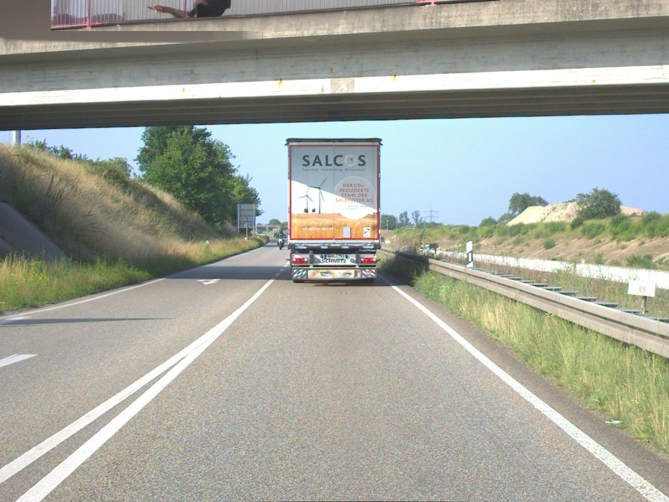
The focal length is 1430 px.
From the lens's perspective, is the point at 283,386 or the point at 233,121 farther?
the point at 233,121

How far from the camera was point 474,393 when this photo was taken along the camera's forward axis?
1376 cm

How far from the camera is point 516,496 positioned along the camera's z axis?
8416 mm

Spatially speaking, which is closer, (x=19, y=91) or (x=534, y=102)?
(x=534, y=102)

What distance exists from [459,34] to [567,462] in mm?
24417

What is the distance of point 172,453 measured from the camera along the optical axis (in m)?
9.99

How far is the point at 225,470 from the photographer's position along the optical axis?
9.29 metres

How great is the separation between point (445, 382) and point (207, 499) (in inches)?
274

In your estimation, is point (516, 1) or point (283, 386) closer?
point (283, 386)

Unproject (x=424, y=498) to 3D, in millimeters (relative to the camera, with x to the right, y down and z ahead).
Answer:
(526, 1441, 8419)

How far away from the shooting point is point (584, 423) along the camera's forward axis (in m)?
11.7

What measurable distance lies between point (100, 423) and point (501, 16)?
72.8 ft

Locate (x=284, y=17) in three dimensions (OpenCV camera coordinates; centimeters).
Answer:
(-120, -560, 3466)

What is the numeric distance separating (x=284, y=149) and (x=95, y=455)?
29.3 meters

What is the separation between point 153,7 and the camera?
3680cm

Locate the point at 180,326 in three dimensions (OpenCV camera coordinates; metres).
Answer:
(-2.45, 1.20, 22.92)

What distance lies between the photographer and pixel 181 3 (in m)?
36.5

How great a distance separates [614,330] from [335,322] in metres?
9.23

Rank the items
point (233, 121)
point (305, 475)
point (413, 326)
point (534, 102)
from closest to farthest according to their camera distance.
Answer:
point (305, 475)
point (413, 326)
point (534, 102)
point (233, 121)

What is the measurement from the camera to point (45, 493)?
8356 mm

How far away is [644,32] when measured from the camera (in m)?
31.5

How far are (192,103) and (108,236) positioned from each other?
755 inches

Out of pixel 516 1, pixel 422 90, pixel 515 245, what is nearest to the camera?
pixel 515 245
